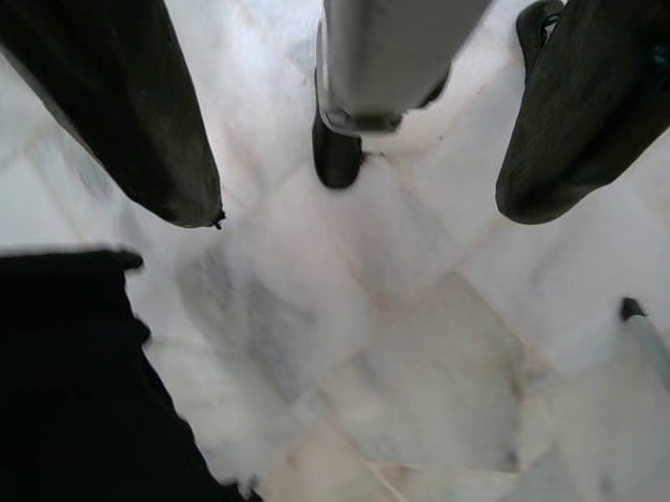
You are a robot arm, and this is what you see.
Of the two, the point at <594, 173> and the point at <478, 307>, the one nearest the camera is the point at <594, 173>.
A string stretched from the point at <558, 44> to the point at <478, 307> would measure 61.0 cm.
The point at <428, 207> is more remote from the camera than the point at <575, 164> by 55.8 cm.
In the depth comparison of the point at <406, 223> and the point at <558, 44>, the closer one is the point at <558, 44>.
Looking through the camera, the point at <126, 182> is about 7.2 cm away.
